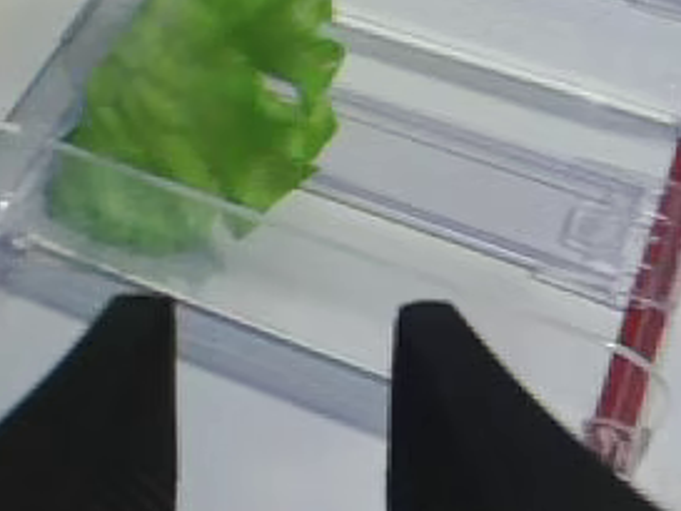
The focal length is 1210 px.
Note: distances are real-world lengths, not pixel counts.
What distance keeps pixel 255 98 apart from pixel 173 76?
24mm

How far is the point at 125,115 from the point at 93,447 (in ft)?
0.738

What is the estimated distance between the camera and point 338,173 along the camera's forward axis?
1.122 ft

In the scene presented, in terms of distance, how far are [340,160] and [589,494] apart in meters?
0.263

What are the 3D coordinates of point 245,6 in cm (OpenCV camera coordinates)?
(-2.2, -5.8, 27.8)

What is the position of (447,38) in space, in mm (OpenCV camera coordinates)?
(33, -66, 368)

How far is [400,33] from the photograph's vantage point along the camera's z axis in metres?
0.369

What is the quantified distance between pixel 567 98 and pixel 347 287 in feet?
0.297

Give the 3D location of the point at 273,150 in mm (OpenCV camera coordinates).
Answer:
(-16, -25, 291)

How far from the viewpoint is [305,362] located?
0.313 meters

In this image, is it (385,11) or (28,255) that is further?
(385,11)

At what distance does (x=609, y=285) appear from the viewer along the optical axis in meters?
0.325

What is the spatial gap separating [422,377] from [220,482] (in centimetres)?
20.4

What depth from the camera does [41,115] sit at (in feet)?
1.149

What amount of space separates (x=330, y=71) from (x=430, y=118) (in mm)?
84

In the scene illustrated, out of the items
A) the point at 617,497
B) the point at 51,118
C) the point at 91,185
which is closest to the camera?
the point at 617,497

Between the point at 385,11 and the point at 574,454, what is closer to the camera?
the point at 574,454

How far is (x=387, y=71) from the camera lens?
361 millimetres

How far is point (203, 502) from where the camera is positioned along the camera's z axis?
0.969 feet

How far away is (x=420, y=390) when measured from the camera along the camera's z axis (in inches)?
4.03

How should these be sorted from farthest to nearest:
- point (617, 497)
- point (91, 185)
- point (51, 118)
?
point (51, 118), point (91, 185), point (617, 497)

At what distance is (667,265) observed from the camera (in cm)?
32.9
